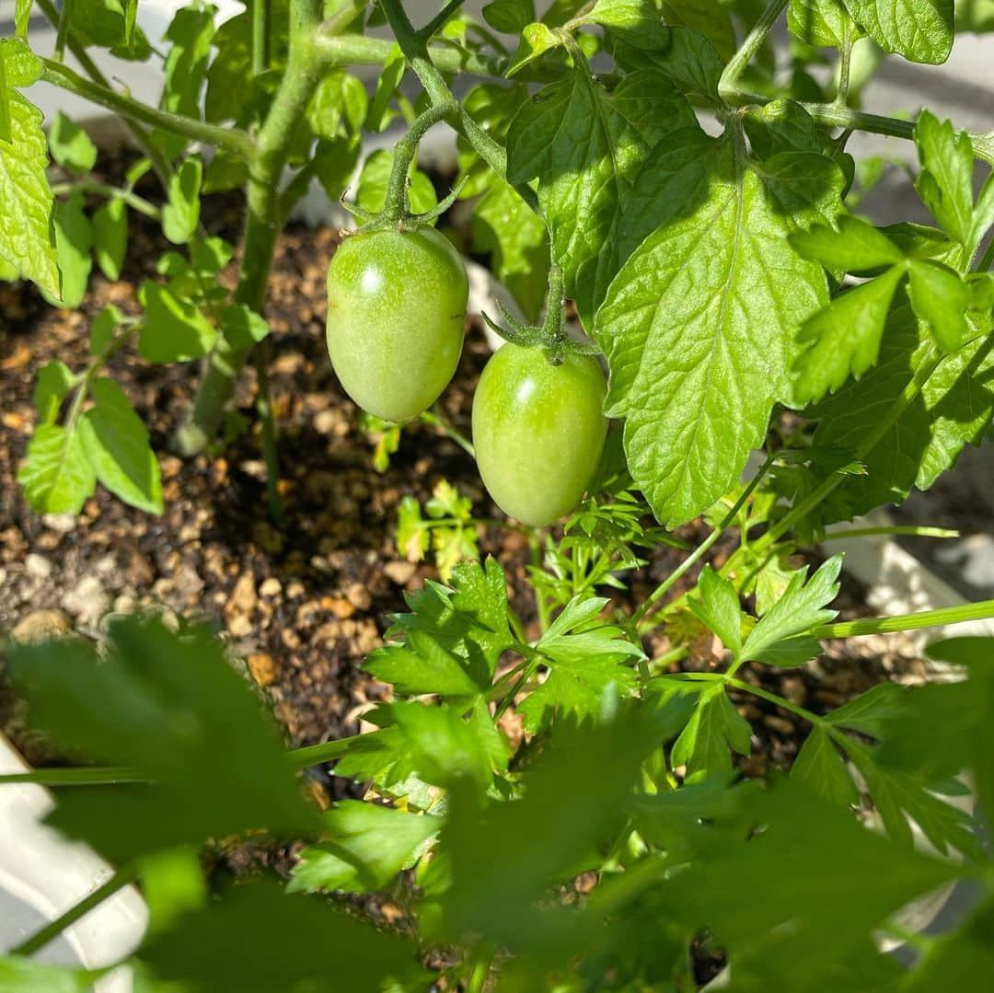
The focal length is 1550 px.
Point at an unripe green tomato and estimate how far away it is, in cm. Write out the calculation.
Pixel: (396, 318)
Edge pixels: (392, 420), (399, 231)
Size in the image = √((399 − 392)² + (420 − 231)²) = 189 px
Actual size ≈ 3.5 cm
Distance = focal length × actual size / size in the image = 1550 × 3.5 / 189 = 28.7 cm
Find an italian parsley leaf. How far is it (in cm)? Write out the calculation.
Pixel: (161, 741)
Edge pixels: (15, 645), (307, 830)
Size in the image = √((307 − 15)² + (830 − 645)²) = 346 px
Actual size ≈ 4.1 cm
Distance = focal length × actual size / size in the image = 1550 × 4.1 / 346 = 18.4 cm
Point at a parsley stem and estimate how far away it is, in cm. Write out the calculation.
Pixel: (700, 547)
Edge pixels: (633, 622), (770, 457)
Size in the image = √((770 − 633)² + (622 − 457)²) = 214 px
Actual size ≈ 4.4 cm
Distance = focal length × actual size / size in the image = 1550 × 4.4 / 214 = 31.9 cm
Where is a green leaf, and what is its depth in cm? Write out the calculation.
Pixel: (710, 313)
Edge pixels: (662, 522), (740, 149)
Size in the image = √((740 − 662)² + (522 − 149)²) = 381 px
Actual size ≈ 6.7 cm
Distance = focal length × actual size / size in the image = 1550 × 6.7 / 381 = 27.3 cm
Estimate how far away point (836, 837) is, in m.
0.189
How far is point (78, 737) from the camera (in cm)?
17.8
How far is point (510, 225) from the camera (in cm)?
40.4
